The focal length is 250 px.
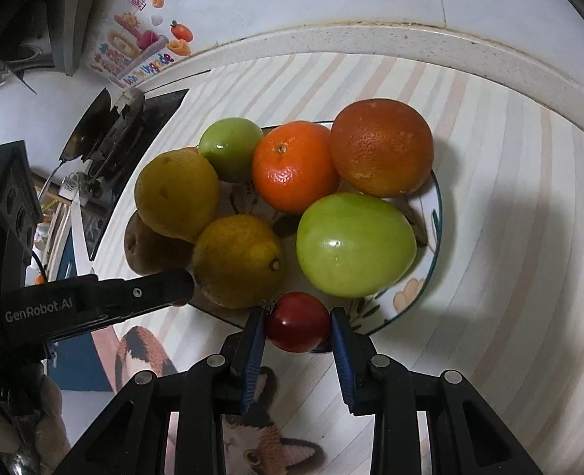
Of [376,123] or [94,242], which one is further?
[94,242]

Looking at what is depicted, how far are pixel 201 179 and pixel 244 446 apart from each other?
0.667ft

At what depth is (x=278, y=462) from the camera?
12.6 centimetres

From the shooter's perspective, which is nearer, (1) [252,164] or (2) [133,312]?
(2) [133,312]

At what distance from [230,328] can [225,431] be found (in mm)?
93

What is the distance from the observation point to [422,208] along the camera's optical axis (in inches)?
4.91

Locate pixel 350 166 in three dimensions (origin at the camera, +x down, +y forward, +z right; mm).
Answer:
(-33, 110, 27)

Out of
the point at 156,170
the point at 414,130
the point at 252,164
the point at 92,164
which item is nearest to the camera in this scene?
the point at 414,130

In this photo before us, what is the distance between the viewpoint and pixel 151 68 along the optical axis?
1.644ft

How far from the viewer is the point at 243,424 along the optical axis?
0.15 meters

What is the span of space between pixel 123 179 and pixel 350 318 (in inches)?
19.00

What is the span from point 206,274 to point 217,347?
0.283 feet

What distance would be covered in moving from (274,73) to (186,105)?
19.4cm

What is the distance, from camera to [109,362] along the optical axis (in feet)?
0.85

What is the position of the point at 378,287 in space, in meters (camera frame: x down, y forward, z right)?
(0.024, 0.111, 0.041)

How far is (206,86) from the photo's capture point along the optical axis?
36.9 cm

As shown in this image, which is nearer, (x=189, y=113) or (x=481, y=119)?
(x=481, y=119)

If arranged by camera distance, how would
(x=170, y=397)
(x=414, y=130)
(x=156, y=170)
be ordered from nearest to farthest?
1. (x=170, y=397)
2. (x=414, y=130)
3. (x=156, y=170)

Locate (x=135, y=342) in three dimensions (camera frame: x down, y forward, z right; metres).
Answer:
(0.124, 0.237, -0.192)

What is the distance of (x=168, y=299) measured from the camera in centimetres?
12.5

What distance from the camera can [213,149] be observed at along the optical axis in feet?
0.55

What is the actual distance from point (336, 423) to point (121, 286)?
0.15 meters

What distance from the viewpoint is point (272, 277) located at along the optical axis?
0.13 m
